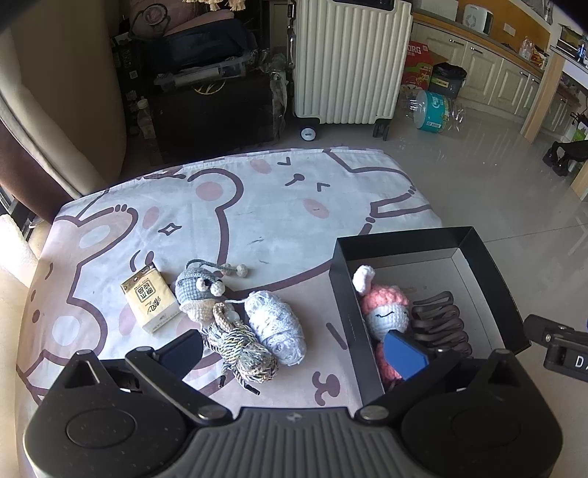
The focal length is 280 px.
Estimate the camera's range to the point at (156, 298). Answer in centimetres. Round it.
It's roughly 28 cm from the lens.
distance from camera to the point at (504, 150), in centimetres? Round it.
The camera is 96 cm from the point at (504, 150).
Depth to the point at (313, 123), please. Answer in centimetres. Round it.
It's about 79 cm away.
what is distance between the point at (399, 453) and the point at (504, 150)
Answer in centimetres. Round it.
They're about 151 cm apart.
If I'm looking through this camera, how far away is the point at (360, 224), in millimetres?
The point at (360, 224) sits about 389 mm away.
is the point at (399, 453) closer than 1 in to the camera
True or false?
false
